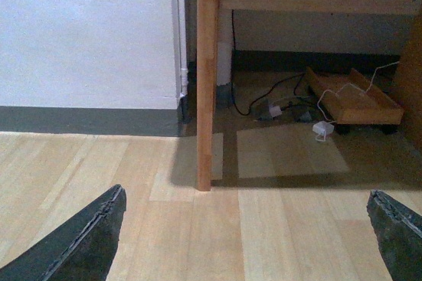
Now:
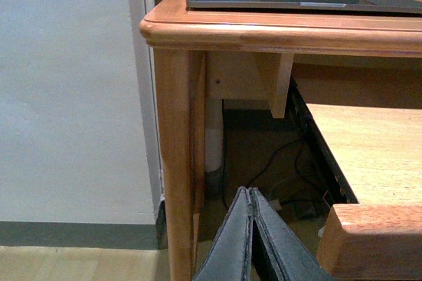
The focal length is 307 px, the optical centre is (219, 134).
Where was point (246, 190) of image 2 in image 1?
on the gripper
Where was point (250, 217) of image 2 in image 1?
on the gripper
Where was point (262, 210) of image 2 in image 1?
on the gripper
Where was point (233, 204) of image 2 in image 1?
on the gripper
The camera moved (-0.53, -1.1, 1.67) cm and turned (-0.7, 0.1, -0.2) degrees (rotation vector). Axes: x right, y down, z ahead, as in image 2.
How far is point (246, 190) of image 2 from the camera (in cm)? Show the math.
Match in image 1: it moves with the camera, so can't triangulate
Depth by eye ≈ 9.8 cm
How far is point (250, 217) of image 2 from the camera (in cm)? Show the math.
Match in image 1: it moves with the camera, so can't triangulate
Depth by eye ≈ 8.2 cm
